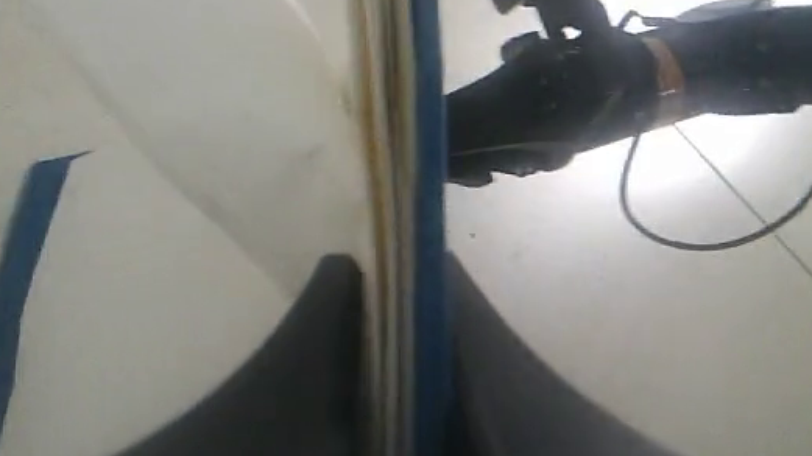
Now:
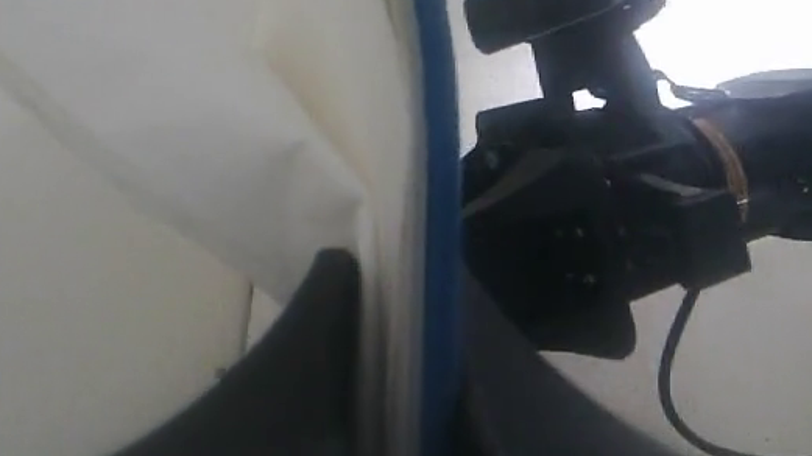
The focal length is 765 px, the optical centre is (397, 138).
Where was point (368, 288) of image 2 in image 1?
on the gripper
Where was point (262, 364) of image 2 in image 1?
on the gripper
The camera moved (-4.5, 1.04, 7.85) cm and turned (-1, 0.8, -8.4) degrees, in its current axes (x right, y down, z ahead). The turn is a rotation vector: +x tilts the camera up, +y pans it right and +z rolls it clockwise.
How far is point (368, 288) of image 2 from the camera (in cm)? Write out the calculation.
In image 1: it moves with the camera, so can't triangulate
Estimated depth: about 10.1 cm
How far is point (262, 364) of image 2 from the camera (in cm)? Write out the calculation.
In image 1: it moves with the camera, so can't triangulate
Estimated depth: about 8.1 cm
